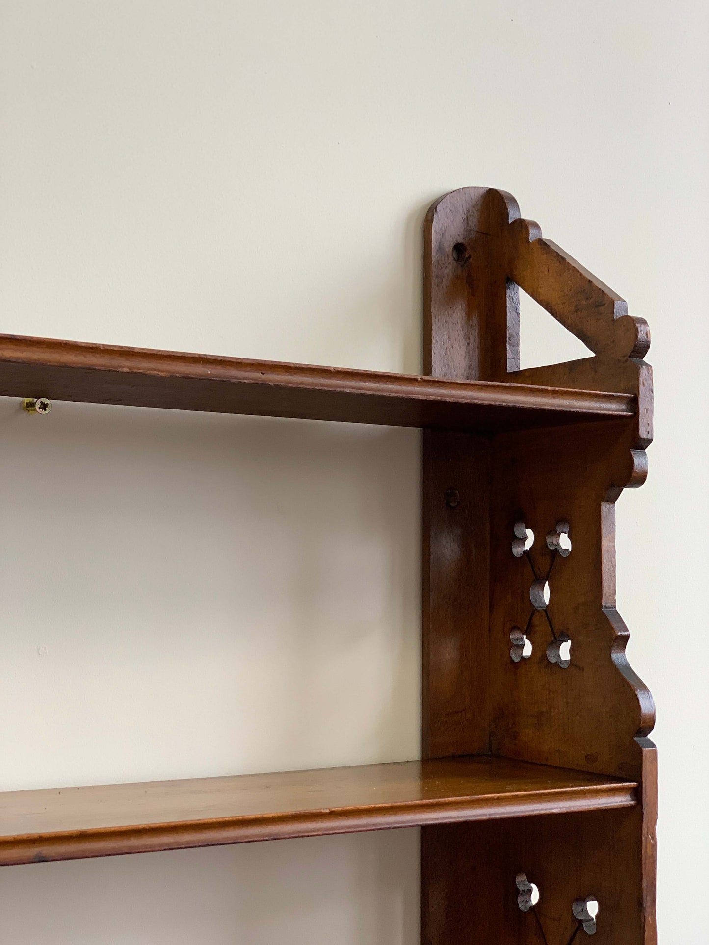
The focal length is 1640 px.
[request] At what distance from the camera does the pierced carving detail @ <541, 595> appear in cm? Round it.
[reply] About 115cm.
[request] Tell me how far into the scene the triangular cutout @ <544, 336> sits, measured from the camera. Use cm. Round it.
[reply] About 127cm.
[request] How far from the camera would you say pixel <501, 236> is in cm? Round it.
[reply] About 120cm.
[request] dist the pierced carving detail @ <541, 595> to the triangular cutout @ <544, 336> in cm? Round it.
[reply] About 22cm.
[request] Camera-to-pixel <546, 534> range in cm? Round it.
[reply] About 115cm.
[request] Compute the norm of the vector from pixel <567, 468> to pixel <501, 236>. Use cm. Round it.
[reply] About 19cm.
[request] Looking at this photo, what's the depth of pixel <420, 637> in cm? Round it.
[reply] About 119cm.
